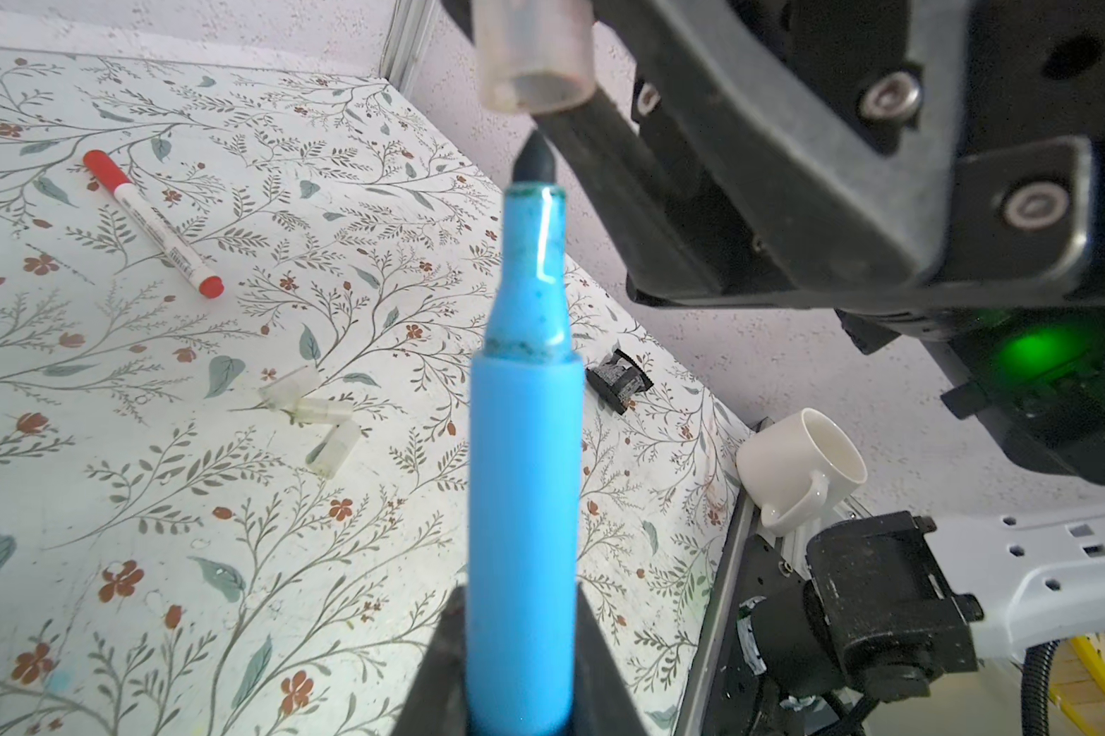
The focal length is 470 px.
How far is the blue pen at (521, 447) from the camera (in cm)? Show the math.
Physical span ~ 1.4 cm
Opposite edges: (470, 446), (581, 449)
Apparent span = sqrt((581 - 470)**2 + (449 - 446)**2) = 111 px
Distance from the camera = focal length * physical span / apparent span = 470 * 1.4 / 111 = 5.9 cm
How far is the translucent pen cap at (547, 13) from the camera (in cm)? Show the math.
Physical span ~ 1.5 cm
Opposite edges: (472, 19), (592, 11)
Apparent span = sqrt((592 - 472)**2 + (19 - 11)**2) = 120 px
Distance from the camera = focal length * physical span / apparent span = 470 * 1.5 / 120 = 5.9 cm
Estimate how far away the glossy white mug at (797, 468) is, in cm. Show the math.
Physical span ~ 11.5 cm
Opposite edges: (749, 493), (851, 442)
Apparent span = sqrt((851 - 749)**2 + (493 - 442)**2) = 114 px
Distance from the camera = focal length * physical span / apparent span = 470 * 11.5 / 114 = 47.4 cm
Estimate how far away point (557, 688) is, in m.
0.063
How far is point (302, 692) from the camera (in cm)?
23.1
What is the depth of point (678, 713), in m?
0.317
